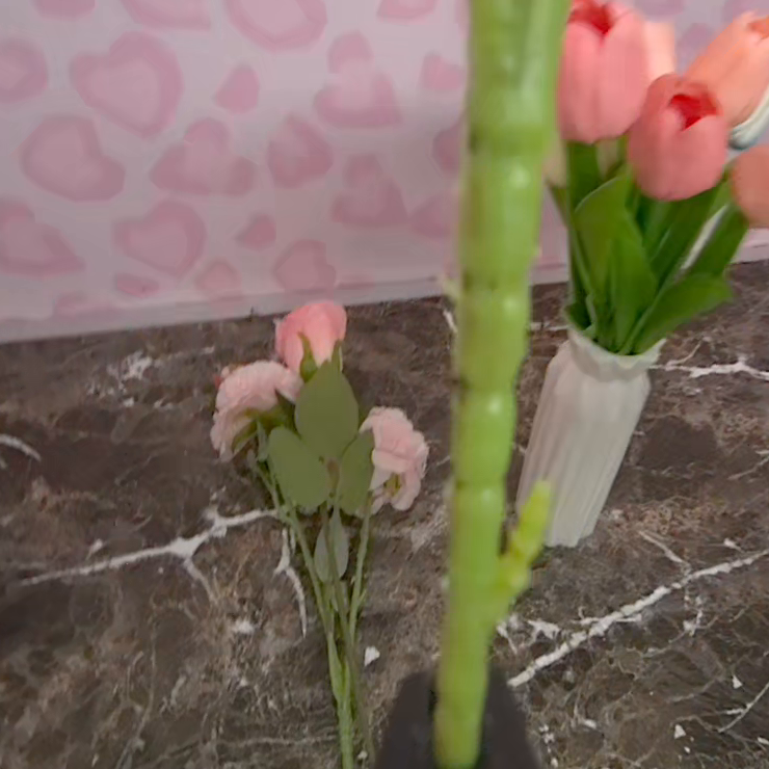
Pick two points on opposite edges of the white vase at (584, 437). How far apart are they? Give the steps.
Physical size ~ 5.6 cm
Endpoints: (533, 424), (626, 449)
Size in pixels = sqrt((626 - 533)**2 + (449 - 424)**2) = 96 px
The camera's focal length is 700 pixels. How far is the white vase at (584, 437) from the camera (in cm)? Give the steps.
Depth = focal length * physical size / size in pixels = 700 * 5.6 / 96 = 40.8 cm
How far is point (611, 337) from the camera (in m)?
0.363
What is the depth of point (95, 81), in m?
0.496
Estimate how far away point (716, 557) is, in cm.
49.5
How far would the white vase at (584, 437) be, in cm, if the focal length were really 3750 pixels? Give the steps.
Depth = focal length * physical size / size in pixels = 3750 * 5.6 / 96 = 218.8 cm
